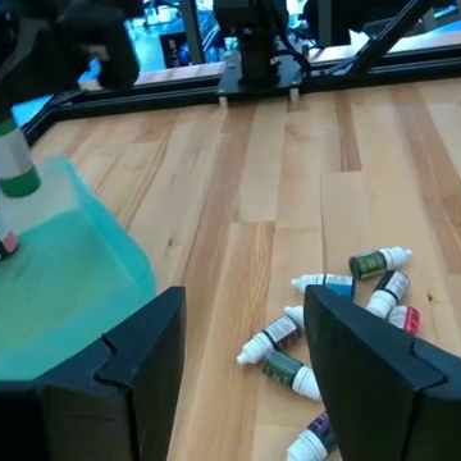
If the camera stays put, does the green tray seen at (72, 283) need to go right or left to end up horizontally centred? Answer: right
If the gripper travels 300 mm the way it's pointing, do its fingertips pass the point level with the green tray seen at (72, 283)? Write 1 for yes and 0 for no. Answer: 1
